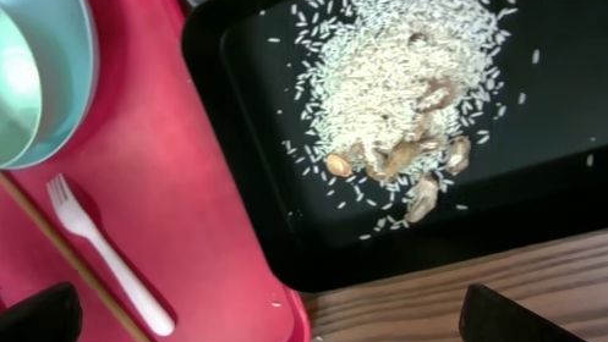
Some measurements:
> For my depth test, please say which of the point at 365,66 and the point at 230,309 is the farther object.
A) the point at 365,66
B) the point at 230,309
B
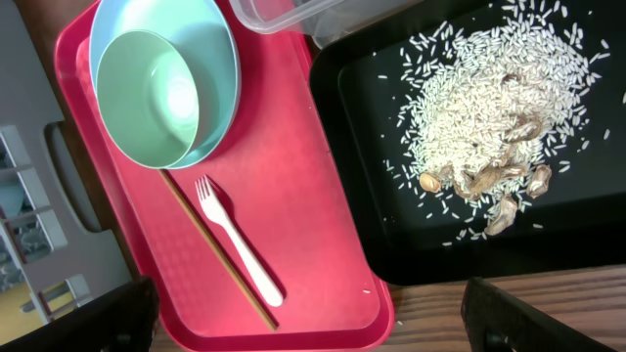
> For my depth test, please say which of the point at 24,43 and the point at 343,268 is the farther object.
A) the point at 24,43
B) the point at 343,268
A
